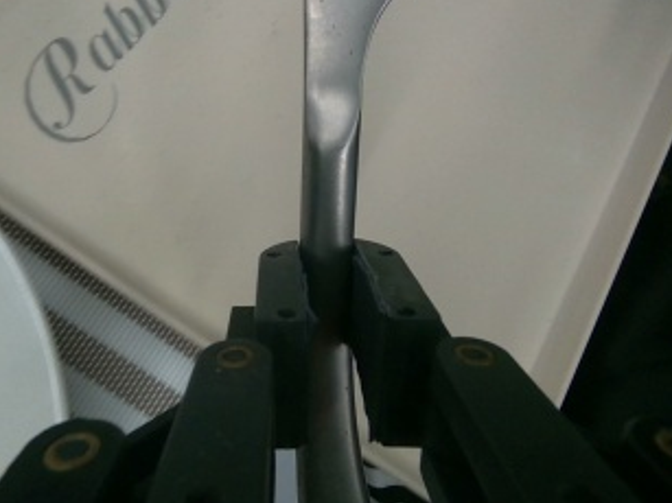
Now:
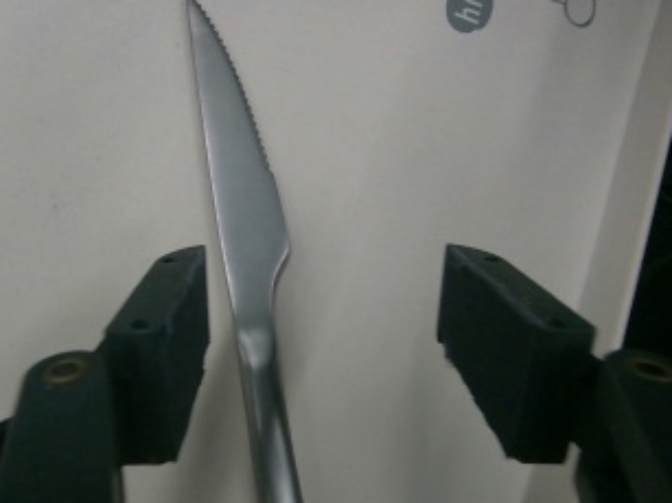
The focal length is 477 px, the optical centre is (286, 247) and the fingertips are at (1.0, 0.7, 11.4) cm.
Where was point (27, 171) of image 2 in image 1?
[256, 0]
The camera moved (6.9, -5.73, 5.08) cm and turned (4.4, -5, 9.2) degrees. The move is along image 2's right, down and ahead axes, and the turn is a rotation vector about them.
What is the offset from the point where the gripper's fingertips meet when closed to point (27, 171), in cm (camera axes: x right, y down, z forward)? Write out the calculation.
Match in image 1: (256, 0)
Lens distortion: small
Corrected for the turn = (256, 0) rotated by (-4.4, 5, -9.2) degrees = (263, 50)
Parallax in x = 263 - 27 = 236 px
Pixels from centre = 263 - 286 = -23 px
Depth = (focal length * move right - pixels from centre * move ahead) / parallax = (477 * 6.9 - (-23) * 5.08) / 236 = (3291.3 - (-116.84)) / 236 = 3408.14 / 236 = 14.4 cm
Right of the camera = (x - centre x) * depth / focal length = (27 - 286) * 14.4 / 477 = -7.8 cm
Down from the camera = (y - centre y) * depth / focal length = (171 - 247) * 14.4 / 477 = -2.3 cm
Offset = (right, down, depth) - fingertips = (-7.8, -2.3, 14.4) - (1.0, 0.7, 11.4) = (-8.8, -3.0, 3.0) cm
Would closing now pinch that exact spot? no
